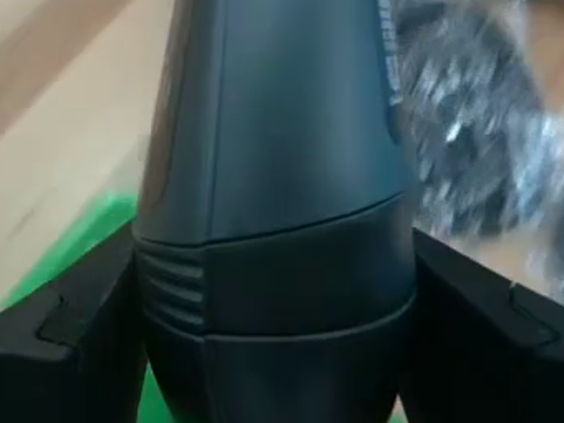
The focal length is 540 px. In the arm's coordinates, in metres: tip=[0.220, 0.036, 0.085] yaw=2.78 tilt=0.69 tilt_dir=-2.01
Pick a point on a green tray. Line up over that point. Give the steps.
Green tray: at (111, 209)
Spot straight below the gripper: (270, 240)
Error right in the image: about -0.047 m
Error up in the image: about 0.027 m
Image right, in the arm's axes = (cos(yaw), sin(yaw)) = (cos(2.78), sin(2.78)) = (-0.935, 0.354)
Image up, in the arm's axes = (-sin(yaw), cos(yaw)) = (-0.354, -0.935)
Move = error right * image right + error up * image up = -0.047 * (-0.935, 0.354) + 0.027 * (-0.354, -0.935) = (0.034, -0.042) m
Goal = tip + move = (0.220, 0.036) + (0.034, -0.042) = (0.254, -0.006) m
Length of the move = sqrt(0.034^2 + (-0.042)^2) = 0.054 m
Already lined up (within 0.02 m)? 0.054 >= 0.02, so no
